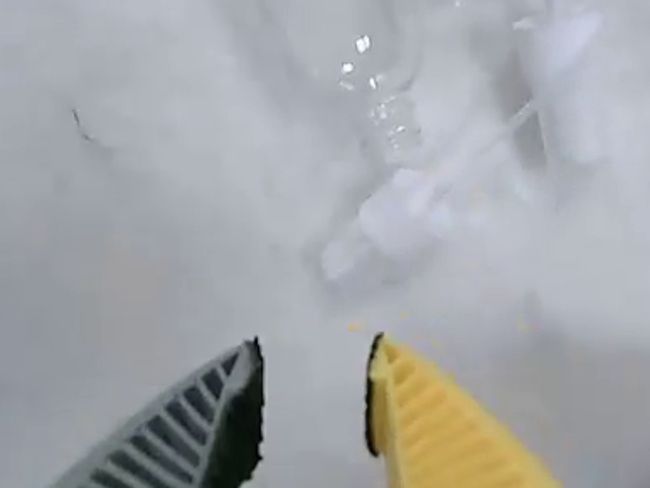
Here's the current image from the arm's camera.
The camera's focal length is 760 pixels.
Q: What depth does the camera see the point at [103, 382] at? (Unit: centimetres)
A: Somewhere near 28.7 centimetres.
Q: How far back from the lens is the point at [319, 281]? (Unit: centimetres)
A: 24.8 centimetres or so.
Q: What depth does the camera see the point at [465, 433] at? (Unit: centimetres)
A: It's about 10.9 centimetres away.
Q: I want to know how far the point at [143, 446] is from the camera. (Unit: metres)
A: It's about 0.103 metres away.
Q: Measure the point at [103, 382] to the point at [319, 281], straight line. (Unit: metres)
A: I'd say 0.099 metres.
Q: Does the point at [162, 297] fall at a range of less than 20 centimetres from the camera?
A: No
